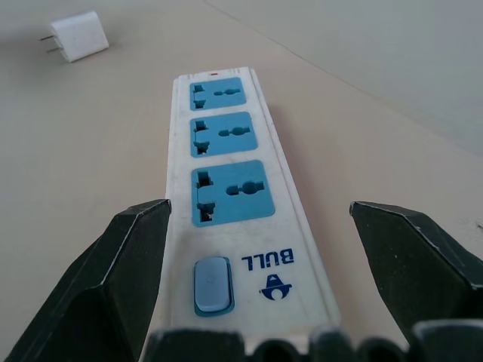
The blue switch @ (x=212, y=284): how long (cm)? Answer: End to end, the blue switch @ (x=212, y=284) spans about 1.9 centimeters.
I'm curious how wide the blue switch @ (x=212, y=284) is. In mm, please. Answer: For the blue switch @ (x=212, y=284), the width is 12 millimeters.
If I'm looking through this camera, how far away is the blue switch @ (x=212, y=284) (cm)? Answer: The camera sees the blue switch @ (x=212, y=284) at a depth of 9.5 centimeters.
